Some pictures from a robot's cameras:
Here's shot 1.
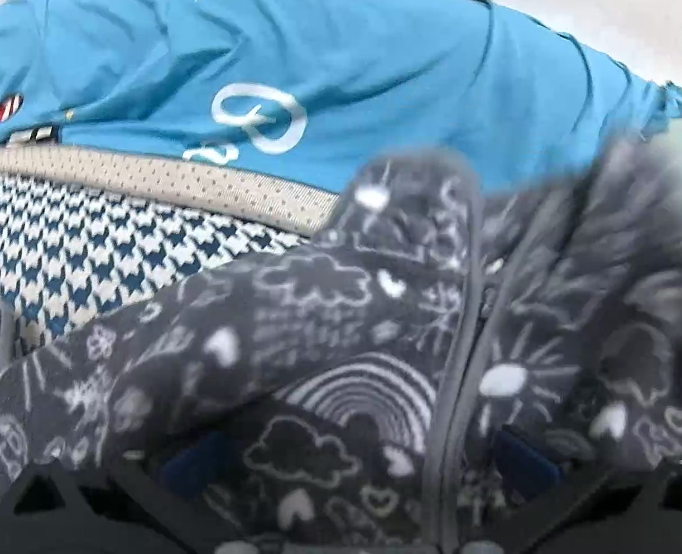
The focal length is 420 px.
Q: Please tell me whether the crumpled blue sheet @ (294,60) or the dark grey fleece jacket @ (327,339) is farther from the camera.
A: crumpled blue sheet
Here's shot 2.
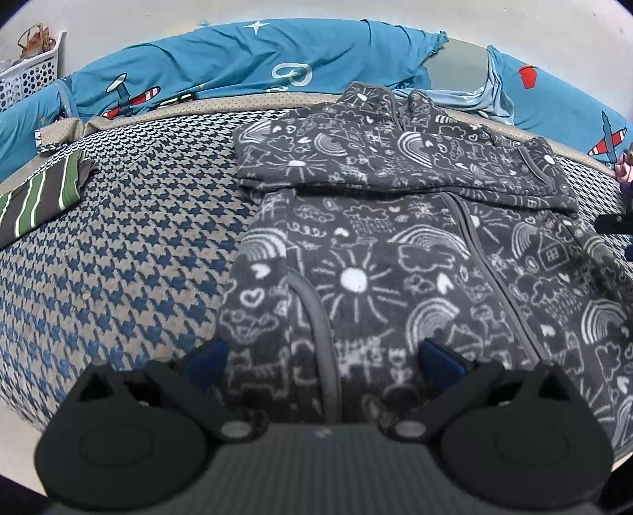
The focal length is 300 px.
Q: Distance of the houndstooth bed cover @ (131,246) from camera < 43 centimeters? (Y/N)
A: Y.
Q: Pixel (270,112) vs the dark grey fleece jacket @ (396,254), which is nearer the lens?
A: dark grey fleece jacket @ (396,254)
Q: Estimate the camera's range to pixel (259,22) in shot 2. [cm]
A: 39.7
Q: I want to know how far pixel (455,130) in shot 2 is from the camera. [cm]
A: 36.7
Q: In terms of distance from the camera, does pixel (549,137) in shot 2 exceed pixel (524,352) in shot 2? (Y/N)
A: Y.
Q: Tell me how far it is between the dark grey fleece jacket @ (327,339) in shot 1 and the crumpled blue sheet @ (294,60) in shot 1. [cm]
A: 21.3
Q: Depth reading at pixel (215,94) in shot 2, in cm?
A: 45.0
